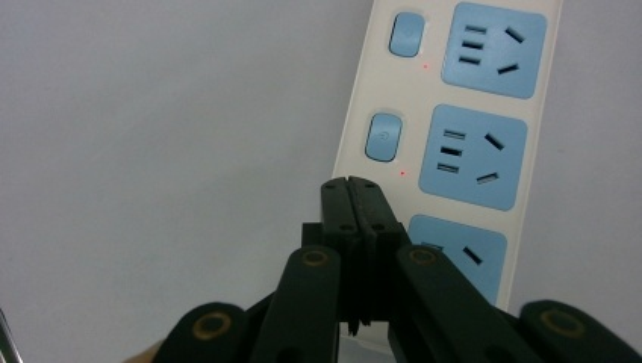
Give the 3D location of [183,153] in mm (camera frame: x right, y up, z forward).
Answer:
(-67, 14, 161)

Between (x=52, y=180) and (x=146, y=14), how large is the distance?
9.9cm

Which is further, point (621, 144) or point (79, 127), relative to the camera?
point (79, 127)

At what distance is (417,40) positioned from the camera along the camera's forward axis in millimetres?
126

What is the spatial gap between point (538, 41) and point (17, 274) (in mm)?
253

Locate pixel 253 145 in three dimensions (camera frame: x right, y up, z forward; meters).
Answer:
(-0.033, 0.017, 0.158)

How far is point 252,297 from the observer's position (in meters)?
0.15

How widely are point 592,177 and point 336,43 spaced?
131 millimetres

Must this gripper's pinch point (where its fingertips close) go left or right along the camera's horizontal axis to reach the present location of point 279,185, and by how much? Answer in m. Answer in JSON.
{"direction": "left", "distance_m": 0.029}

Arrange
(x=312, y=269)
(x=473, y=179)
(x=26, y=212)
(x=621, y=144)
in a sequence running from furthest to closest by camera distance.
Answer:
(x=26, y=212) → (x=621, y=144) → (x=473, y=179) → (x=312, y=269)

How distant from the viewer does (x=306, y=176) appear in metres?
0.15

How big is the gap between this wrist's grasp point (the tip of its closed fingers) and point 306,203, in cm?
4.3

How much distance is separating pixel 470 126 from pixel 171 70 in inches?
5.66

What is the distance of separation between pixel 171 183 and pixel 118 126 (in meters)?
0.04

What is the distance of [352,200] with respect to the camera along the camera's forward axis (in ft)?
0.30

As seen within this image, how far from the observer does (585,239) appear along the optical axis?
0.462 feet

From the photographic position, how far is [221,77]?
164 mm

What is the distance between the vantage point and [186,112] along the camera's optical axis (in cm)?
16.3

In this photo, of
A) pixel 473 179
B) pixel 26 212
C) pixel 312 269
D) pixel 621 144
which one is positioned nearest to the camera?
pixel 312 269

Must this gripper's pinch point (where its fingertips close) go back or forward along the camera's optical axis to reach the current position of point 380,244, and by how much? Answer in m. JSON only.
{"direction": "back", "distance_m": 0.037}

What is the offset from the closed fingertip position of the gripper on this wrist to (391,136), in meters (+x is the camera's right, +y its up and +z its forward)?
(0.017, 0.024, 0.009)

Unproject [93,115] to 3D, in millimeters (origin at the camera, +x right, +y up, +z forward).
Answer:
(-117, 34, 168)

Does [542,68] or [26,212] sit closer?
[542,68]

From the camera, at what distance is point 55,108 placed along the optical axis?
170 mm

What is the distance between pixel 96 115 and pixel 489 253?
0.630 feet

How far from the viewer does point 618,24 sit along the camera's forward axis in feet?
0.49

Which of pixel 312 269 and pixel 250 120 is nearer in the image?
pixel 312 269
